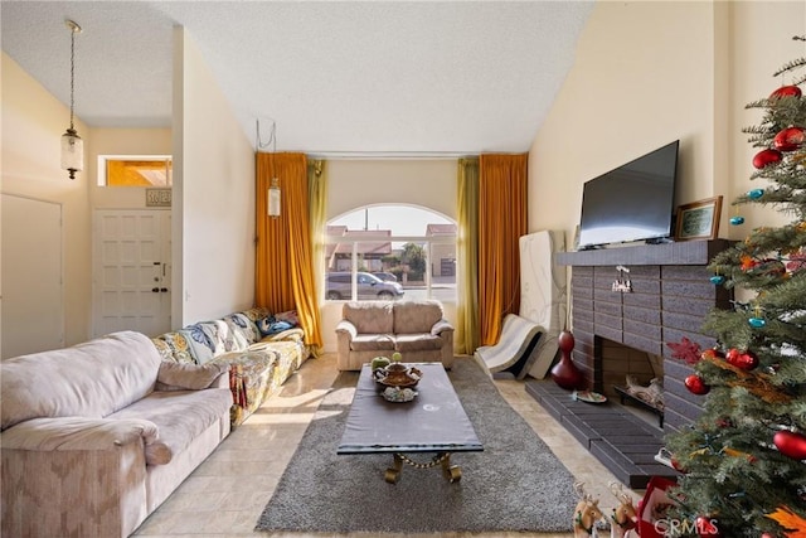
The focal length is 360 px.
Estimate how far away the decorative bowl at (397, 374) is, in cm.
260.2
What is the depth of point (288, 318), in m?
4.969
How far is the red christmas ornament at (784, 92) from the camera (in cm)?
115.5
